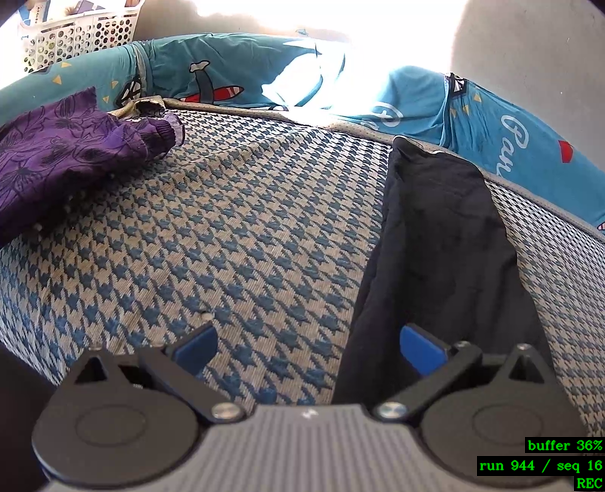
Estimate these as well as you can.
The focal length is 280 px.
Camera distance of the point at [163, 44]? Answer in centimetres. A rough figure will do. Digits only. 44
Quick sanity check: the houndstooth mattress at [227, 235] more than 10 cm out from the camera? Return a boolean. True
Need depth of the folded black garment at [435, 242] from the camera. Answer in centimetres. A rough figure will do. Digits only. 27
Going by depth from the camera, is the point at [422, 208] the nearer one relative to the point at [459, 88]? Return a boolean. True
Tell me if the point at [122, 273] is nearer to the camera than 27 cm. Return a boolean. True
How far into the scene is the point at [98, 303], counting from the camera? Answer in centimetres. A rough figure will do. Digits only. 17
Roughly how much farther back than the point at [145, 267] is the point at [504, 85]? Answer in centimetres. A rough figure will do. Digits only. 23
